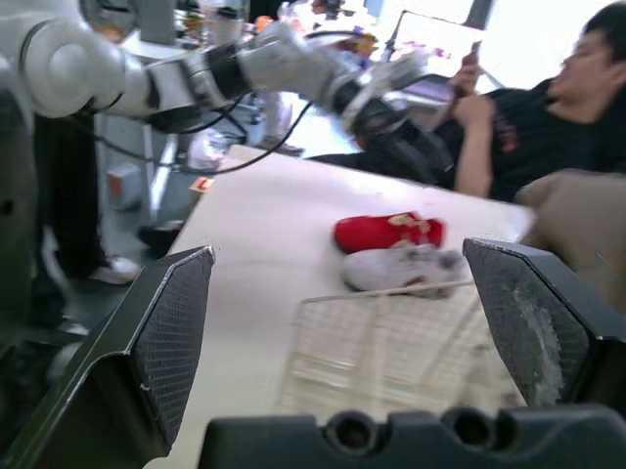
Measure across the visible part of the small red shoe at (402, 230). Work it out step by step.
True size ≈ 15.5 cm
Edges: (334, 235), (444, 228)
Size in pixels = √((444 - 334)² + (235 - 228)²) = 110 px
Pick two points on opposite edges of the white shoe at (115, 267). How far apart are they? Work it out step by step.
True size ≈ 8.1 cm
Edges: (112, 283), (118, 257)
Size in pixels = √((118 - 112)² + (283 - 257)²) = 27 px
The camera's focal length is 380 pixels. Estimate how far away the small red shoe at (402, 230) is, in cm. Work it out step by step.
Distance from the camera = focal length × true size / size in pixels = 380 × 15.5 / 110 = 53.5 cm
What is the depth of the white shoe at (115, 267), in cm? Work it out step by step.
Distance from the camera = focal length × true size / size in pixels = 380 × 8.1 / 27 = 114.0 cm
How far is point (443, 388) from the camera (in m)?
0.395
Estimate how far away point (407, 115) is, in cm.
40.7
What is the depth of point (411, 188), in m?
0.729
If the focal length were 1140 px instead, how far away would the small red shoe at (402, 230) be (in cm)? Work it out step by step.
Distance from the camera = focal length × true size / size in pixels = 1140 × 15.5 / 110 = 160.6 cm
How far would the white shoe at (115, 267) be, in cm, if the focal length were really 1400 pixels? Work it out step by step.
Distance from the camera = focal length × true size / size in pixels = 1400 × 8.1 / 27 = 420.0 cm
